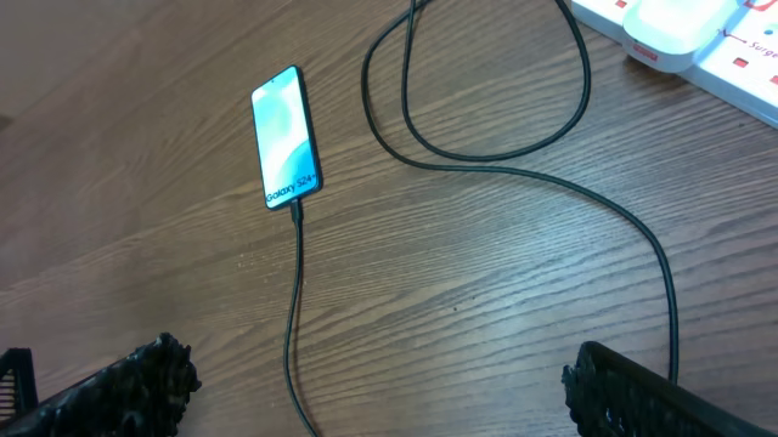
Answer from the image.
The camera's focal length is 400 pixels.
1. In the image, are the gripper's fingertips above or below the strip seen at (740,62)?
below
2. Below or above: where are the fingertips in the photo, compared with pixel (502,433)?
above
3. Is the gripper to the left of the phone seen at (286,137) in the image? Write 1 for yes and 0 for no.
0
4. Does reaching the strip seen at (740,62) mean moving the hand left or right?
right
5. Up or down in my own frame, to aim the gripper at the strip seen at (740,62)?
up
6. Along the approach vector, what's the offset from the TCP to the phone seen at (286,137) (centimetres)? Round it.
36
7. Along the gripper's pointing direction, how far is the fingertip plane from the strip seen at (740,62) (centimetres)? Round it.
19
